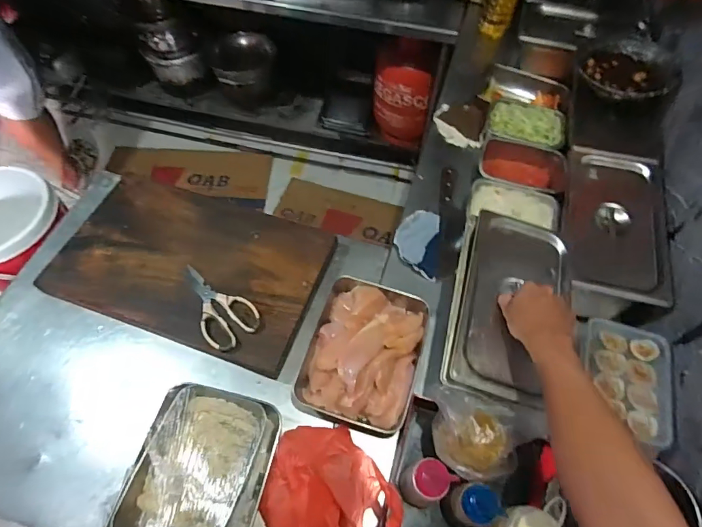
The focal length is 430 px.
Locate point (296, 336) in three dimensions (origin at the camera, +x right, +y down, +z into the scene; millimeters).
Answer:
(-102, 135, 809)

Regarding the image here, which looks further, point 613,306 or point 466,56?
point 466,56

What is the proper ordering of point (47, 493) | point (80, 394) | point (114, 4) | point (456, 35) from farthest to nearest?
point (114, 4) → point (456, 35) → point (80, 394) → point (47, 493)

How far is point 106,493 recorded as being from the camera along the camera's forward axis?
686mm

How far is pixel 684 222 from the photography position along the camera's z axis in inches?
30.21

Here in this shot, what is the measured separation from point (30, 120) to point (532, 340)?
205.4 cm

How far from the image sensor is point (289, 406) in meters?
0.76

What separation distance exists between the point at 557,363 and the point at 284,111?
190.3 centimetres

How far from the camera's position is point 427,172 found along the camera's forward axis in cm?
107.2

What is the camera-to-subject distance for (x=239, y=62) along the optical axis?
6.629 feet

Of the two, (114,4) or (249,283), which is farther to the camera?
(114,4)

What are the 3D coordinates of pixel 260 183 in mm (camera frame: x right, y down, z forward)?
(-450, -399, 2164)

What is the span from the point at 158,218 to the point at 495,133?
2.615ft

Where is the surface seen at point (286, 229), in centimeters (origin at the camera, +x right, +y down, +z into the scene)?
(-13.3, -7.1, 89.6)

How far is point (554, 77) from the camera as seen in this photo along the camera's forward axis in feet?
3.77

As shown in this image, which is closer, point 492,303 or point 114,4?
point 492,303

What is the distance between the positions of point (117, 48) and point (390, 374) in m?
2.13

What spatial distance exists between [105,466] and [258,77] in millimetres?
1825

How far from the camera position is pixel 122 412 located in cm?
76.4

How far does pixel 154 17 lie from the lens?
6.329ft

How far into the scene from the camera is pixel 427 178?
3.490 feet

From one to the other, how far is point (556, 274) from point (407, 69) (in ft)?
4.07

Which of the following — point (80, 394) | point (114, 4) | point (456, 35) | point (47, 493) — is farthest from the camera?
point (114, 4)
